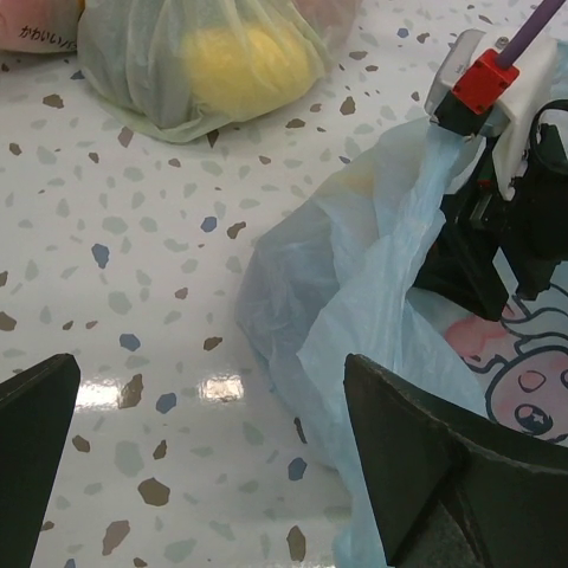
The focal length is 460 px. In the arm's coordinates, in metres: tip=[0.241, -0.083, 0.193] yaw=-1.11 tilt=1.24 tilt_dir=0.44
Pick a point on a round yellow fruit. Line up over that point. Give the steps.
Round yellow fruit: at (252, 70)
Going straight down, the gripper lands at: (197, 426)
Error right in the picture ≈ 0.030 m
Error up in the picture ≈ 0.241 m
Picture right, in the arm's axes = (cos(yaw), sin(yaw)) = (cos(-1.11), sin(-1.11)) = (0.445, -0.896)
Picture up, in the arm's axes = (-sin(yaw), cos(yaw)) = (0.896, 0.445)
Move = error right × picture right + error up × picture up = 0.030 × (0.445, -0.896) + 0.241 × (0.896, 0.445) = (0.229, 0.080) m
New position = tip + move = (0.241, -0.083) + (0.229, 0.080) = (0.470, -0.003) m
Distance to move = √(0.229² + 0.080²) = 0.243 m
Lined up to begin with (within 0.02 m)? 0.243 ≥ 0.02, so no
